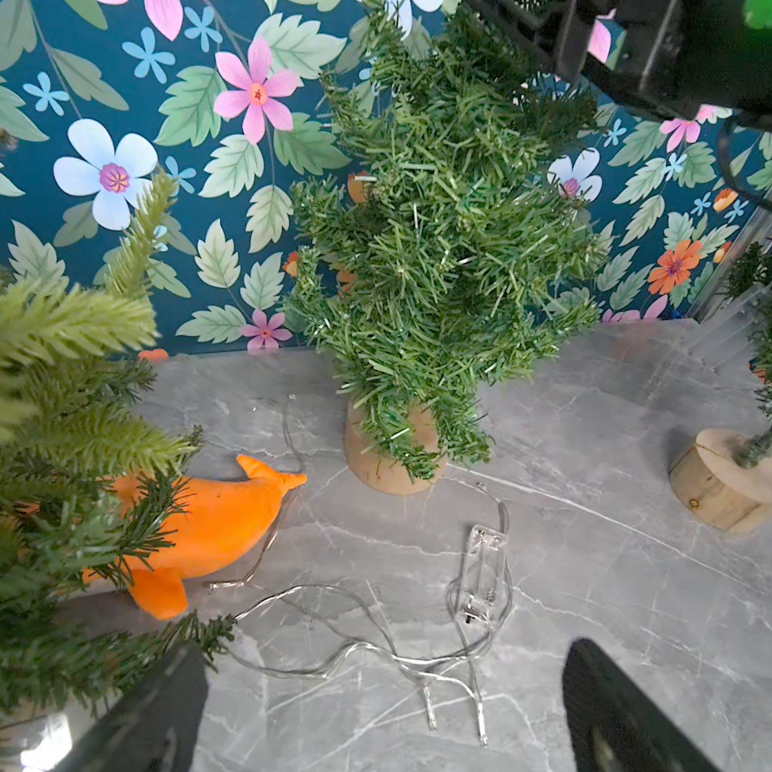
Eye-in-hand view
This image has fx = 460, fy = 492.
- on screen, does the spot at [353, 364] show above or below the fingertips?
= Above
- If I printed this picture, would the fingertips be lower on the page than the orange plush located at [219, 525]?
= Yes
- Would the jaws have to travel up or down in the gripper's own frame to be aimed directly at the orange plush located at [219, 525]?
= down
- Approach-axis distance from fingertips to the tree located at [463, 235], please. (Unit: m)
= 0.200
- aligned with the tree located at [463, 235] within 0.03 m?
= No
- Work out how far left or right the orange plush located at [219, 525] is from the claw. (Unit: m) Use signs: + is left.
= 0.130
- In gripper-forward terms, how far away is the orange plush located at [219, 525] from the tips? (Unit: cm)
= 21.1
